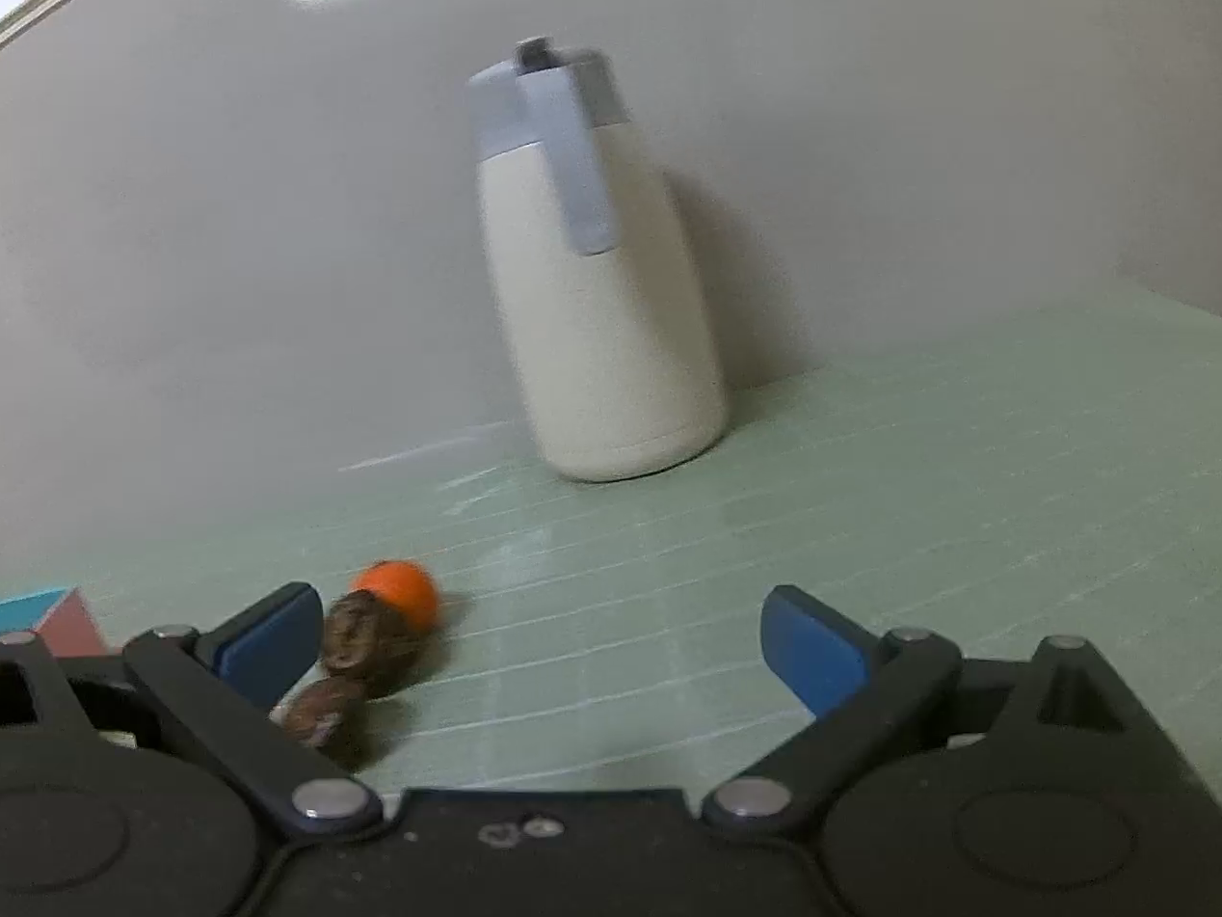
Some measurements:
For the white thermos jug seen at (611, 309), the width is 12.1 cm.
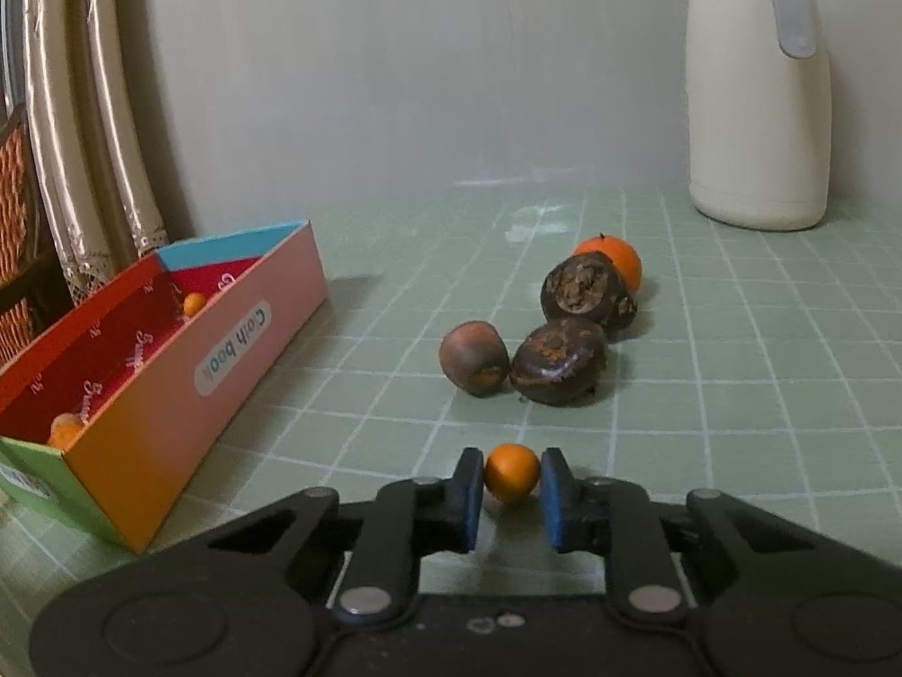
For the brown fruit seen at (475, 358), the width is 2.9 cm.
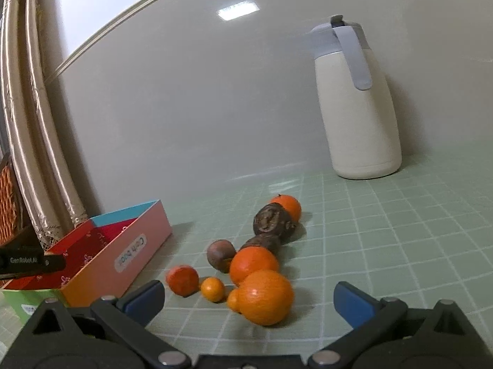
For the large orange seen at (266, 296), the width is 3.9 cm.
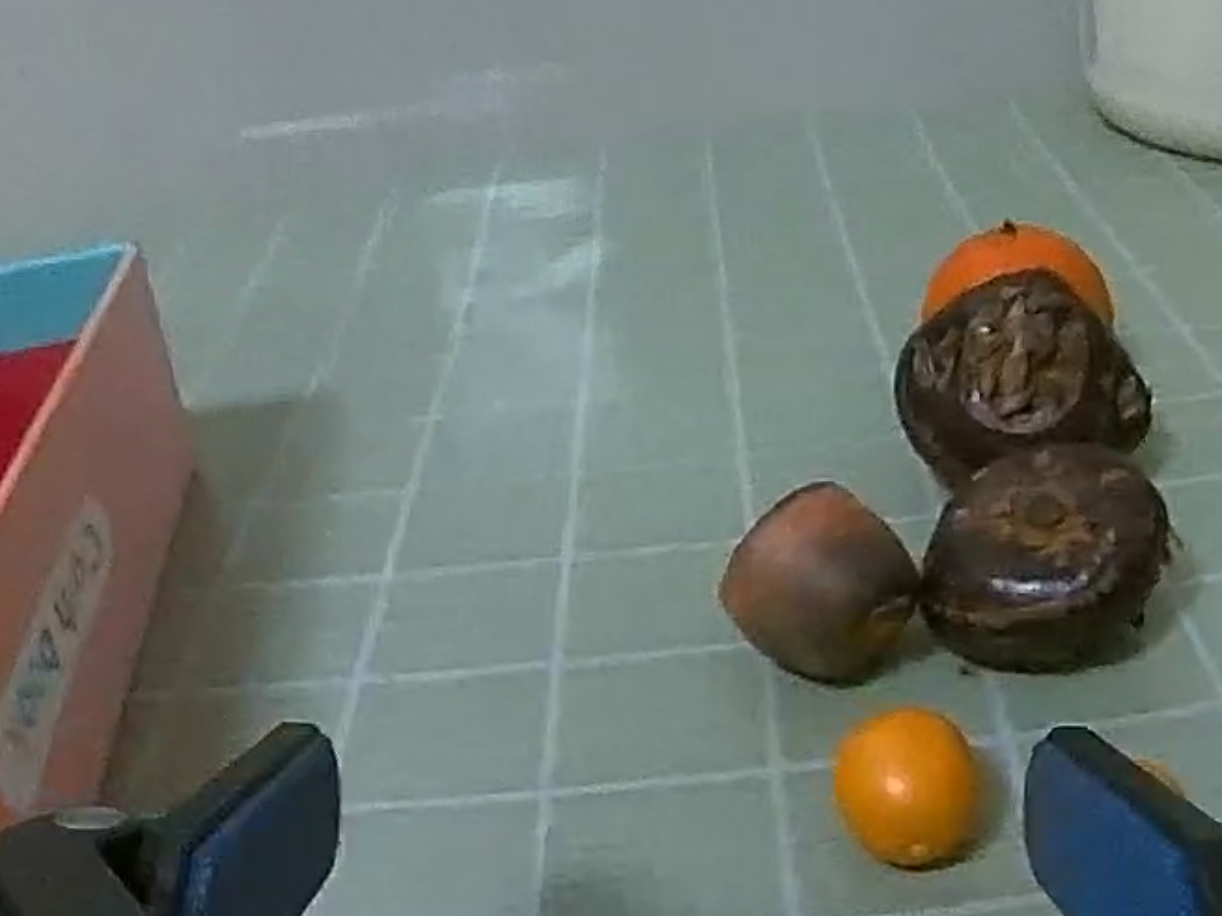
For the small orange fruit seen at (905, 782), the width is 2.1 cm.
